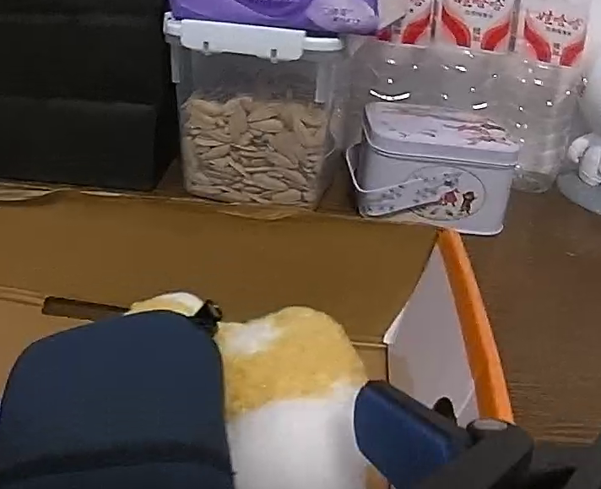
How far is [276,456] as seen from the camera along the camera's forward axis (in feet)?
0.580

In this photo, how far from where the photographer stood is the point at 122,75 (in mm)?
401

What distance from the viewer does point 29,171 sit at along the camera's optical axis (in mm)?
437

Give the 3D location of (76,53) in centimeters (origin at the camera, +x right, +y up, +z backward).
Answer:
(-14.9, 13.1, -39.4)

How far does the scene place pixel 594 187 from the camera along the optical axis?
19.35 inches

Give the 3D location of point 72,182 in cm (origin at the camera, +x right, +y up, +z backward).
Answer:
(-16.6, 4.6, -43.8)

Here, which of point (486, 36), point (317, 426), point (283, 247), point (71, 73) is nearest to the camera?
point (317, 426)

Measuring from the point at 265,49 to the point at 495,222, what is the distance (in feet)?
0.641

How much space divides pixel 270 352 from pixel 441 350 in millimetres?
68

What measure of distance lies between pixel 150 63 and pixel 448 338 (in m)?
0.273

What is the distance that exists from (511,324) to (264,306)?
144 millimetres

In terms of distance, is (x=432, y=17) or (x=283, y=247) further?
(x=432, y=17)

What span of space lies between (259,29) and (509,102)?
21.9 cm

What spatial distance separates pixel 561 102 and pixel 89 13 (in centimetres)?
35.9

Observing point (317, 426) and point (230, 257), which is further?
point (230, 257)

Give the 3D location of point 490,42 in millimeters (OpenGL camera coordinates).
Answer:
(148, 146, -440)

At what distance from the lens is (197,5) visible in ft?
1.201

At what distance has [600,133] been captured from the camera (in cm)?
47.7

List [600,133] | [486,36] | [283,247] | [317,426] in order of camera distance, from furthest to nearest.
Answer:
1. [600,133]
2. [486,36]
3. [283,247]
4. [317,426]

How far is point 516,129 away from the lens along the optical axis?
1.553 ft

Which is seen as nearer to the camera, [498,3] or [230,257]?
[230,257]

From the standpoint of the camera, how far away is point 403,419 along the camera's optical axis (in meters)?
0.117

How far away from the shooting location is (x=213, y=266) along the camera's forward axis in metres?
0.286
